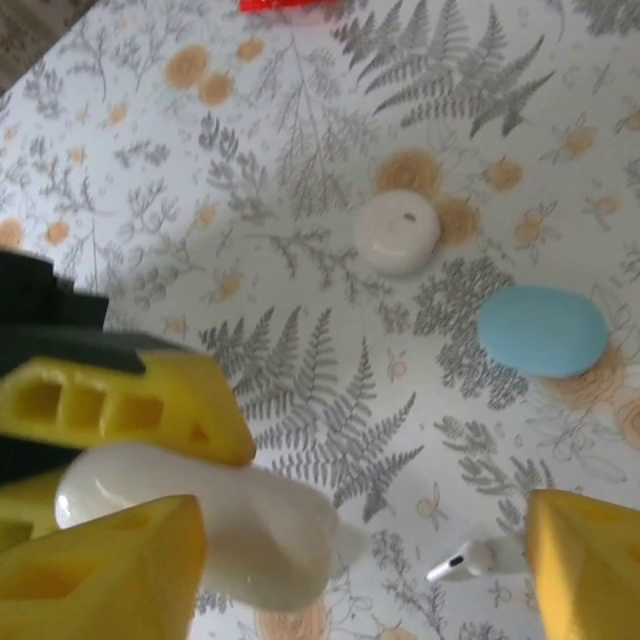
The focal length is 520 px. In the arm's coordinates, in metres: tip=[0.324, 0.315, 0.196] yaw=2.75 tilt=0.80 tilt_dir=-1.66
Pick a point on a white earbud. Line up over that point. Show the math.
White earbud: at (475, 559)
Where the gripper would land: (469, 500)
Error right in the picture: about 0.002 m
Error up in the picture: about -0.026 m
Picture right, in the arm's axes = (cos(yaw), sin(yaw)) = (cos(2.75), sin(2.75)) = (-0.924, 0.382)
Picture up, in the arm's axes = (-sin(yaw), cos(yaw)) = (-0.382, -0.924)
Move = error right * picture right + error up * picture up = 0.002 * (-0.924, 0.382) + (-0.026) * (-0.382, -0.924) = (0.008, 0.025) m
Goal = tip + move = (0.324, 0.315) + (0.008, 0.025) = (0.332, 0.340) m
Distance to move = sqrt(0.008^2 + 0.025^2) = 0.026 m
Lined up before the move (within 0.02 m)? 0.026 >= 0.02, so no
